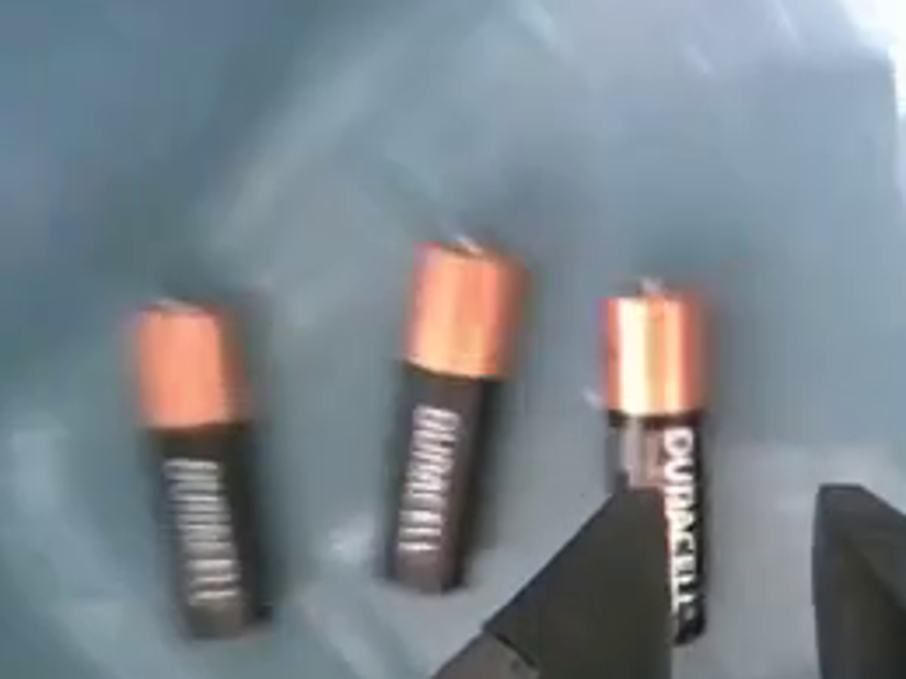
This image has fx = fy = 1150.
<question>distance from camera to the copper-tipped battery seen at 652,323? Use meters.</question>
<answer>I'd say 0.152 m.</answer>
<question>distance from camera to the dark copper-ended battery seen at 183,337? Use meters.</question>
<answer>I'd say 0.162 m.</answer>
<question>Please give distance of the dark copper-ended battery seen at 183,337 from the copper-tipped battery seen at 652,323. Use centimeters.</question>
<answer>They're about 6.7 cm apart.</answer>
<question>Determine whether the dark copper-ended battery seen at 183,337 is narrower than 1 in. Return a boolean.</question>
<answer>True</answer>
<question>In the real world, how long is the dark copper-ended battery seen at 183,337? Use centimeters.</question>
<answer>Best guess, 5.0 cm.</answer>
